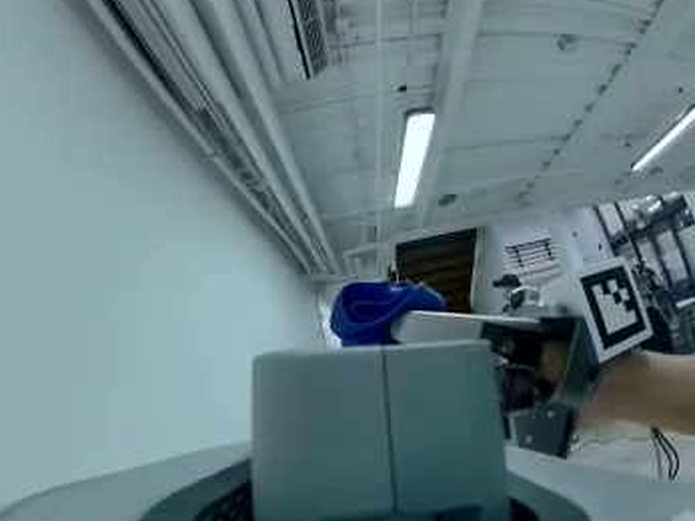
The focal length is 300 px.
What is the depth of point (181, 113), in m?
1.228
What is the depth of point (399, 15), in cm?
134.7
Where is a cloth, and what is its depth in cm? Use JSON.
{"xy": [363, 313], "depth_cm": 20.6}
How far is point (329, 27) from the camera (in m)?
1.351
